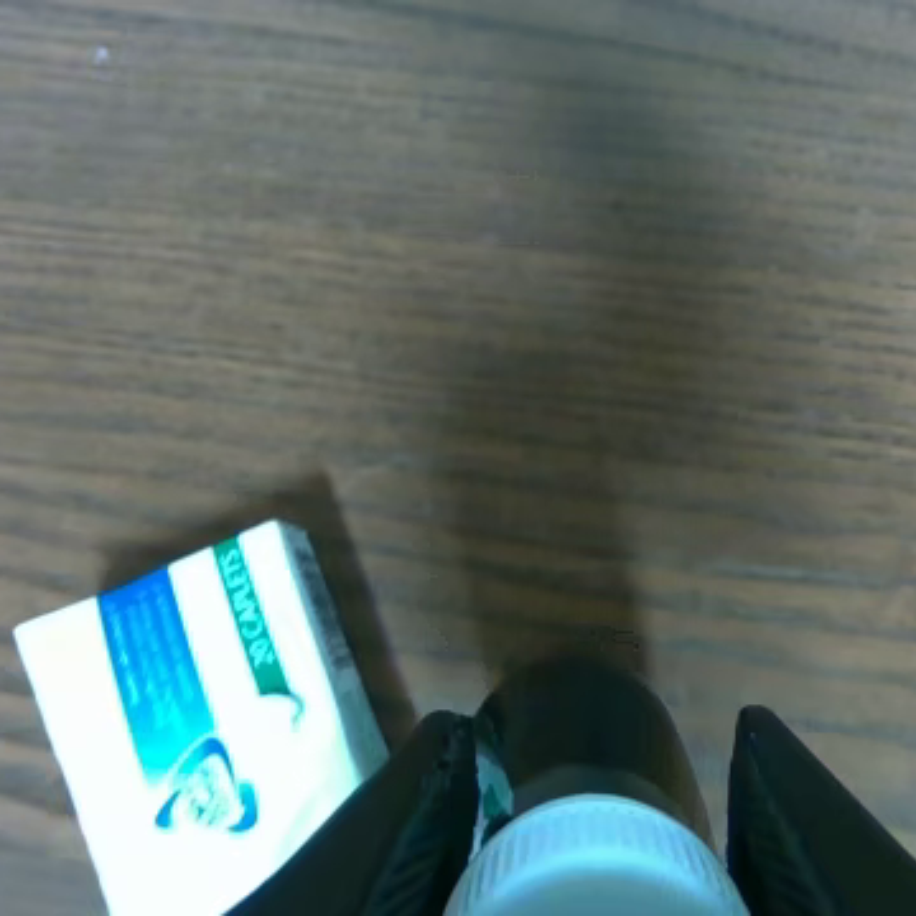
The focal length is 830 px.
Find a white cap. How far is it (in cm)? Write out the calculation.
Pixel: (594, 853)
Opposite edges: (477, 854), (716, 854)
Size in pixels = 716 - 477 = 239 px
Actual size ≈ 2.1 cm
Distance from the camera = focal length * actual size / size in pixels = 830 * 2.1 / 239 = 7.3 cm
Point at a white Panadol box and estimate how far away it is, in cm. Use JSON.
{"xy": [199, 690], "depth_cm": 14.6}
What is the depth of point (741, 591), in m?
0.18
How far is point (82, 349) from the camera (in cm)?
18.7
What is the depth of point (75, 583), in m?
0.18
